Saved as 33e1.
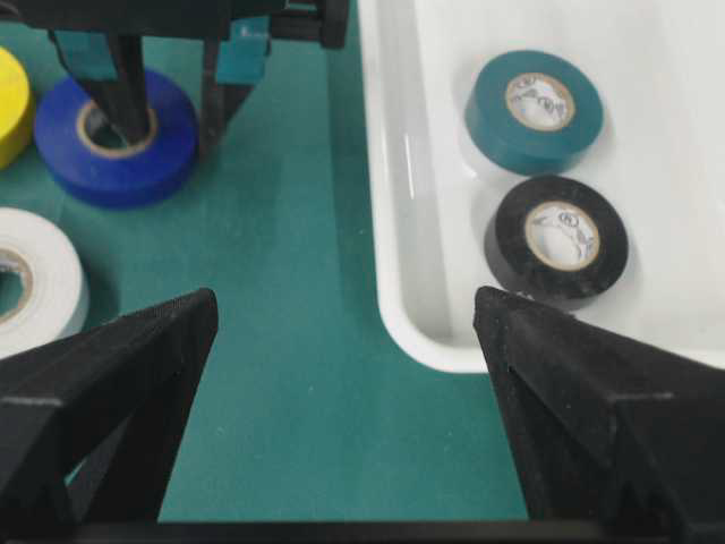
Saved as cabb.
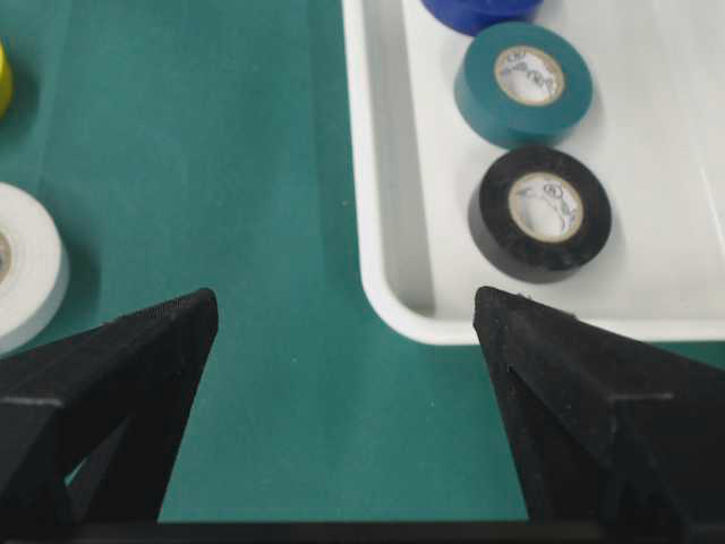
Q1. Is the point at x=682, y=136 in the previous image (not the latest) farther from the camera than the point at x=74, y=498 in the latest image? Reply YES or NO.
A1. YES.

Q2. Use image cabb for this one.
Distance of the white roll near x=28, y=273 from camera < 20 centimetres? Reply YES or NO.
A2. NO.

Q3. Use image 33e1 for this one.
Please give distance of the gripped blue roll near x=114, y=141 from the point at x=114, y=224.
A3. Around 4.1 centimetres.

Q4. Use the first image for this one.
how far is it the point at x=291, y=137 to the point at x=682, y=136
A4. Around 22.0 centimetres.

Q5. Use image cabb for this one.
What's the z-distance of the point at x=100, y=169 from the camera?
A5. Around 35.0 centimetres.

